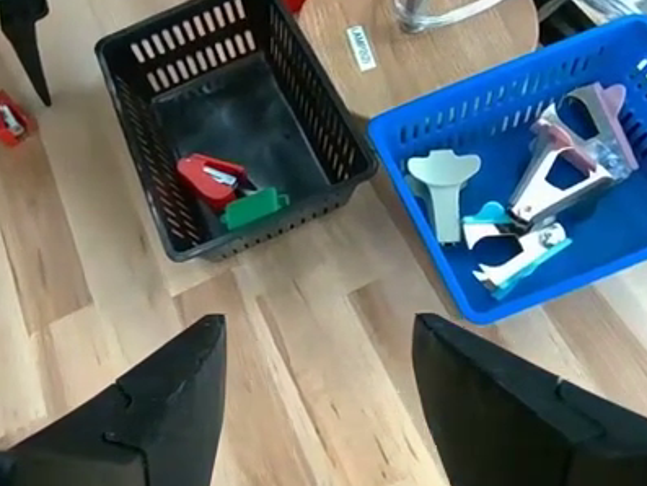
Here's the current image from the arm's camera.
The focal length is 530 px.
Report the depth value at the red stapler at (211, 175). Tell me briefly.
=> Looks like 308 mm.
Tell me the distance from the camera to the surface at (17, 0). Tell me briefly.
=> Roughly 290 mm.
Say which is more distant from the camera: the surface at (118, 10) or the surface at (385, 201). Answer in a sentence.
=> The surface at (118, 10) is the more distant one.
Which object, the surface at (25, 357) or the surface at (499, 357), has more distance to the camera? Tell me briefly.
=> The surface at (25, 357), I'd say.
Checking: how far is the surface at (607, 260) from my camera right now? Tell me briefly.
=> Roughly 288 mm from the viewpoint.
how far the surface at (499, 357) from the red stapler at (211, 175)
Tell me briefly.
=> Looks like 249 mm.
How far is it from the surface at (118, 10) over to the surface at (25, 357)? Tell me briefly.
=> 260 mm or so.
distance camera the surface at (272, 299)
Tell me briefly.
=> Depth: 297 mm.
